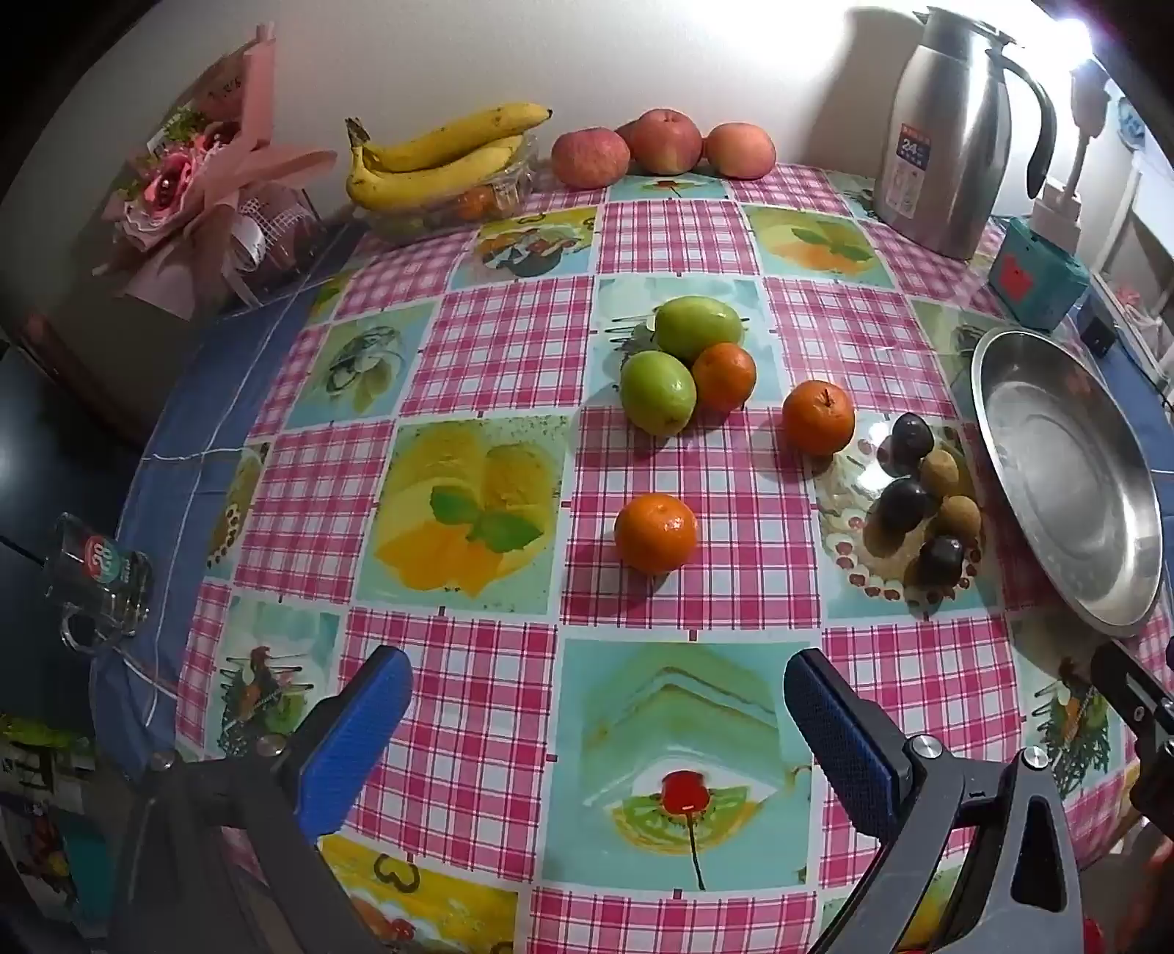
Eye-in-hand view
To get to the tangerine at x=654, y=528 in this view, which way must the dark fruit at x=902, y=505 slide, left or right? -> Left.
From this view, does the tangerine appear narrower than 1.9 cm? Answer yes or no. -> No.
